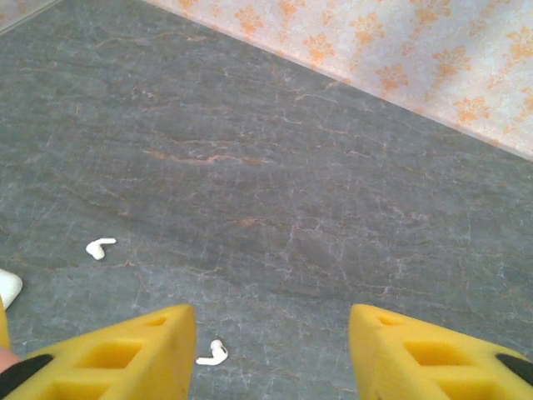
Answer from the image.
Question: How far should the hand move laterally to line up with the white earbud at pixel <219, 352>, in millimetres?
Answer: 53 millimetres left, more or less.

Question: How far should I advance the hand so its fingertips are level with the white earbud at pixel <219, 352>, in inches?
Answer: About 6.5 inches, forward only.

